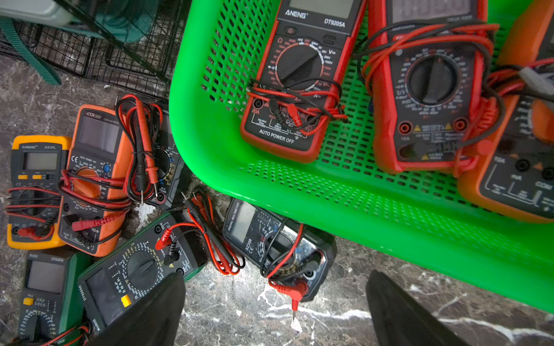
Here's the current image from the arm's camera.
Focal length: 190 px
Prompt: To blur out the orange-framed multimeter at pixel (499, 193) for privacy, which half of the image can stay sharp, left or right?
Response: left

Prompt: Taking error as where the robot ended minus where it should be, in image x increasing rightward: if it should be at the small black multimeter at pixel (251, 227) but ended at the orange multimeter at pixel (95, 202), is the error positive or negative?
Response: negative

Prompt: If this photo were flipped top-to-bottom, which side of the orange multimeter at pixel (95, 202) would the orange-framed multimeter at pixel (499, 193) be on: left or right?
Response: right

